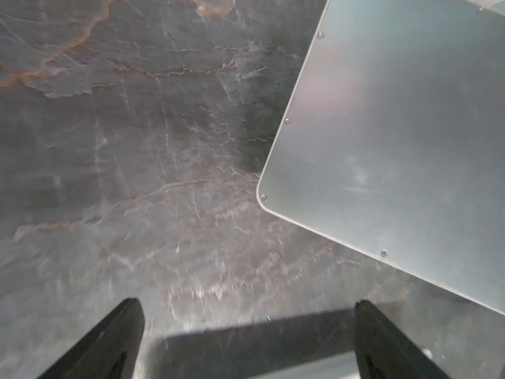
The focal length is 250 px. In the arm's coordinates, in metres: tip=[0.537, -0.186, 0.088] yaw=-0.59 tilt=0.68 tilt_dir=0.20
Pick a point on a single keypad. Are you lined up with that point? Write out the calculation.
Single keypad: pixel (445, 132)
Where the gripper would land if lowered straight down: (192, 261)
Offset right in the image ≈ 0.134 m
Offset up in the image ≈ 0.073 m
Image right, in the arm's axes = (cos(yaw), sin(yaw)) = (cos(-0.59), sin(-0.59)) = (0.831, -0.556)
Image up, in the arm's axes = (-sin(yaw), cos(yaw)) = (0.556, 0.831)
Move = offset right × image right + offset up × image up = 0.134 × (0.831, -0.556) + 0.073 × (0.556, 0.831) = (0.152, -0.014) m
New position = tip + move = (0.537, -0.186) + (0.152, -0.014) = (0.689, -0.200) m
Distance to move = √(0.152² + (-0.014)²) = 0.153 m
Lined up (within 0.02 m)? 0.153 ≥ 0.02, so no
